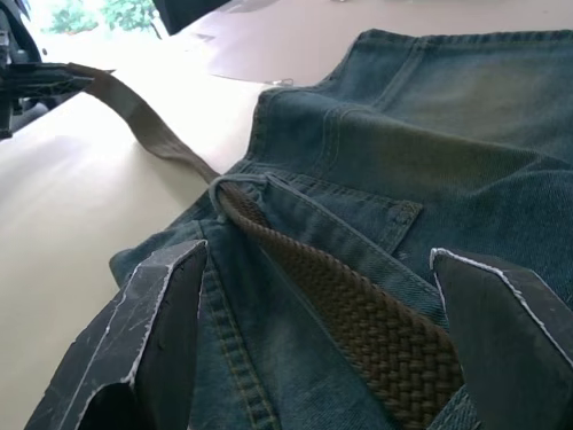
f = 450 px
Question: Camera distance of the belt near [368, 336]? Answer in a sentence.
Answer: The depth is 0.179 m.

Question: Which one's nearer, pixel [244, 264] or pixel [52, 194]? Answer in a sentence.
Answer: Pixel [244, 264] is closer.

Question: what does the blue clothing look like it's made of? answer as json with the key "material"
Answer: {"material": "denim"}

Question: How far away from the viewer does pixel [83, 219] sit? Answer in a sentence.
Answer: The depth is 0.382 m.

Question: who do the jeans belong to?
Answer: can't tell from the photo

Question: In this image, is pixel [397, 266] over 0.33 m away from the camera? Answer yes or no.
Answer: No

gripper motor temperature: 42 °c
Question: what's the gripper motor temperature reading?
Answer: 42 °c

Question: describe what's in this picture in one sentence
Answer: a brown woven belt runs through a loop on a pair of blue jeans lying on a pale table, with the dark gripper fingers in the foreground.

